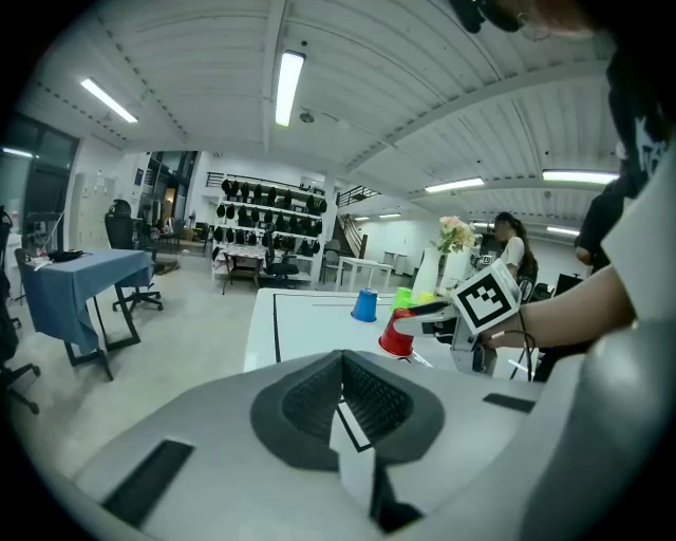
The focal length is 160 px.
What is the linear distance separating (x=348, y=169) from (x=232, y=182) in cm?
254.8

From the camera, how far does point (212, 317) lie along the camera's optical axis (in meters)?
1.480

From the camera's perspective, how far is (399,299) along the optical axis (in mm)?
497

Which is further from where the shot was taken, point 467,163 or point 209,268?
point 209,268

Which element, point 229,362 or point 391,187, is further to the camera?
point 391,187

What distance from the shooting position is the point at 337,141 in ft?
8.236

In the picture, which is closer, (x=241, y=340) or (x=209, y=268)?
(x=241, y=340)

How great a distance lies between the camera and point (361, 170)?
3.566 m

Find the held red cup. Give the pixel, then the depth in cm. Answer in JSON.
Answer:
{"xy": [398, 337], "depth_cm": 27.5}

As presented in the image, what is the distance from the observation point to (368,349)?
285 mm

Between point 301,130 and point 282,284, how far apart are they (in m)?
2.888

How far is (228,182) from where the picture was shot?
2.240 meters

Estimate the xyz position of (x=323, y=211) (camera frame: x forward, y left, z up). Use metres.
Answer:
(3.056, 0.293, 1.200)

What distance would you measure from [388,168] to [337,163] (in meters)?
1.207

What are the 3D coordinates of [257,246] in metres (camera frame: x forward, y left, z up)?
(2.675, 1.466, 0.453)

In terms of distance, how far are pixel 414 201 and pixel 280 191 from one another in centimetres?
369.2

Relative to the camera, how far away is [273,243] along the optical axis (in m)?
2.775

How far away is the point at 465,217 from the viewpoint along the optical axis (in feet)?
13.169
